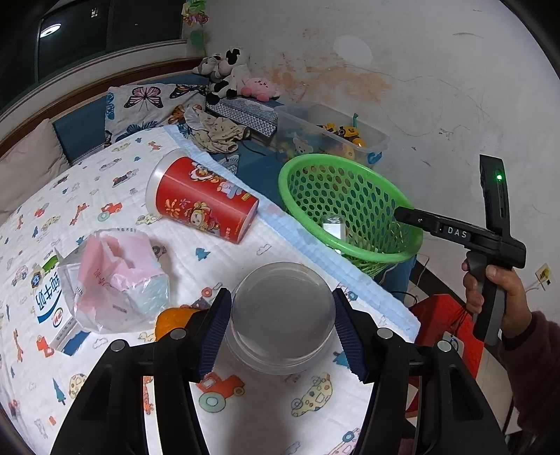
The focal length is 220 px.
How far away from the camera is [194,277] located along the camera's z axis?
21.5 centimetres

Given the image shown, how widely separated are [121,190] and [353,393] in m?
0.423

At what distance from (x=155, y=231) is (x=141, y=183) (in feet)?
0.396

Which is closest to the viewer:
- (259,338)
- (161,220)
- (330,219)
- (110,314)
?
(259,338)

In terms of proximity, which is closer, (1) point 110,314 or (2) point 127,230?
(1) point 110,314

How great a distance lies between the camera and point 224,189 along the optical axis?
0.217 meters

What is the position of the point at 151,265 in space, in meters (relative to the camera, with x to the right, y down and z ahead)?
(-0.123, 0.026, 0.180)

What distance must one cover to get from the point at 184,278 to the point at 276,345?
15.4 cm

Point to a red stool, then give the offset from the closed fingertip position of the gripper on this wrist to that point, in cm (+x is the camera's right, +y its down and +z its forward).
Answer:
[445,322], offset (45.3, 19.5, 29.7)

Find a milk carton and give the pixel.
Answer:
(49, 308)

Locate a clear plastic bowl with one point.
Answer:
(280, 315)

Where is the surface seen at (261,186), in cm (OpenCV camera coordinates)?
(-6.9, -20.0, 81.0)

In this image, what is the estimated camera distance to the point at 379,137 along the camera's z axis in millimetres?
799

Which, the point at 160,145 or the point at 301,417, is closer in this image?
the point at 301,417

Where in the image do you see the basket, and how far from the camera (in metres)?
[385, 245], 0.414 metres

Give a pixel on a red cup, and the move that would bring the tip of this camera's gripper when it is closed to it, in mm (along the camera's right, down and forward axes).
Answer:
(203, 200), offset (-77, -74, 78)

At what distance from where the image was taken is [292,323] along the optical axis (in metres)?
0.097

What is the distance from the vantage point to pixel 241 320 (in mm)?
98

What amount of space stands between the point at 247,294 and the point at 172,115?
1.171 meters

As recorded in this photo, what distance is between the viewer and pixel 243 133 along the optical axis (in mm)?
1011

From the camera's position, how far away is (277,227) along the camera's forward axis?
0.907ft

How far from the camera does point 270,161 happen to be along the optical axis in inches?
37.08
